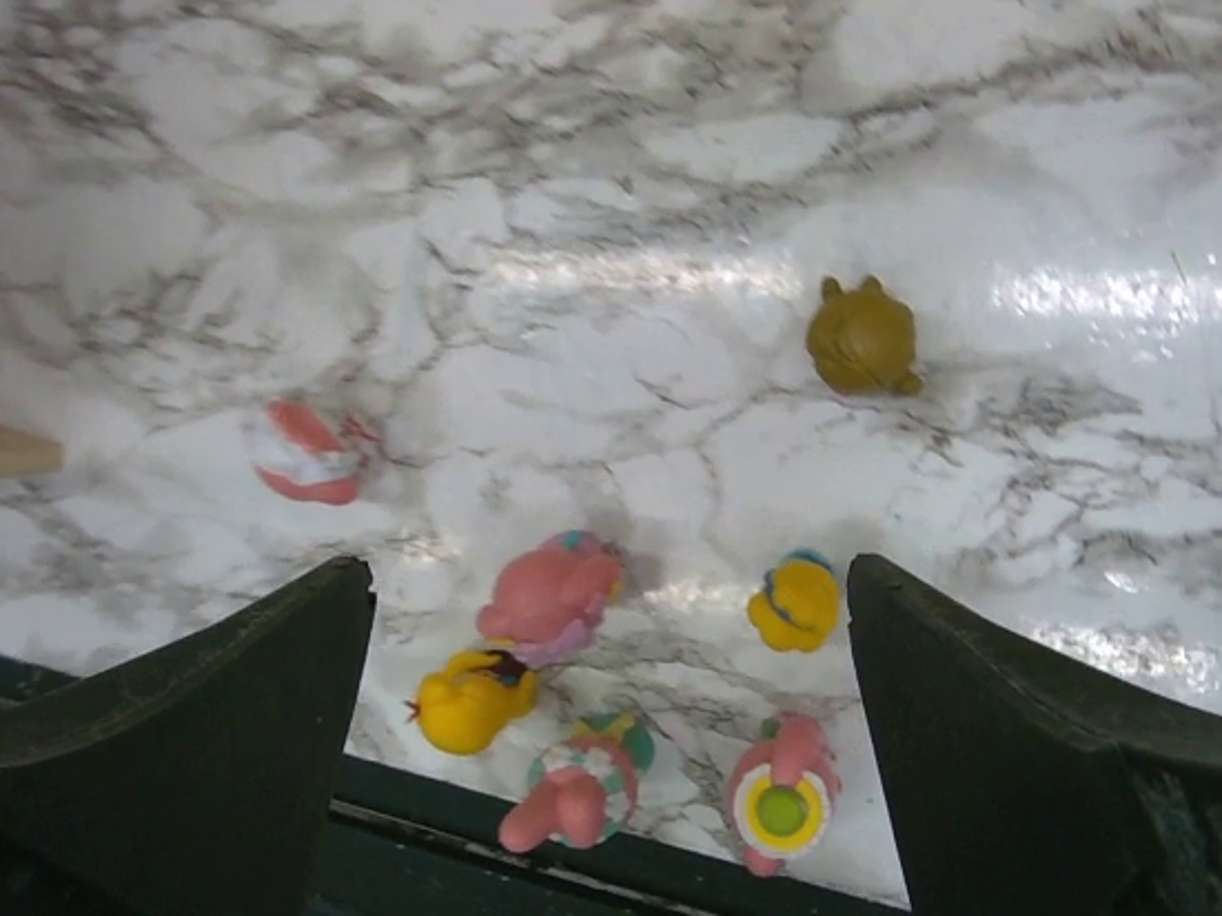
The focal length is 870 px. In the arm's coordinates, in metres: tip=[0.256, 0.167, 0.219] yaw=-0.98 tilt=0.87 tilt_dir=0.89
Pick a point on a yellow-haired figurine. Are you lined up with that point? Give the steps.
Yellow-haired figurine: pixel (795, 613)
Where the gripper would land if it went straight down: (794, 486)
Offset right in the picture ≈ 0.008 m
Offset up in the picture ≈ -0.039 m
Picture right, in the arm's axes = (cos(yaw), sin(yaw)) = (cos(-0.98), sin(-0.98)) = (0.557, -0.830)
Picture up, in the arm's axes = (-sin(yaw), cos(yaw)) = (0.830, 0.557)
Move = offset right × picture right + offset up × picture up = 0.008 × (0.557, -0.830) + (-0.039) × (0.830, 0.557) = (-0.028, -0.028) m
Target = tip + move = (0.256, 0.167) + (-0.028, -0.028) = (0.228, 0.139) m
Length of the move = √((-0.028)² + (-0.028)²) = 0.040 m
Lined up (within 0.02 m)? 0.040 ≥ 0.02, so no
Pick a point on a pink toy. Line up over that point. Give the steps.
Pink toy: pixel (553, 591)
Where the gripper would land if it went straight down: (794, 486)
Offset right in the picture ≈ -0.081 m
Offset up in the picture ≈ -0.036 m
Picture right, in the arm's axes = (cos(yaw), sin(yaw)) = (cos(-0.98), sin(-0.98)) = (0.557, -0.830)
Picture up, in the arm's axes = (-sin(yaw), cos(yaw)) = (0.830, 0.557)
Move = offset right × picture right + offset up × picture up = -0.081 × (0.557, -0.830) + (-0.036) × (0.830, 0.557) = (-0.075, 0.047) m
Target = tip + move = (0.256, 0.167) + (-0.075, 0.047) = (0.181, 0.214) m
Length of the move = √((-0.075)² + 0.047²) = 0.089 m
Lined up to begin with (within 0.02 m)? 0.089 ≥ 0.02, so no
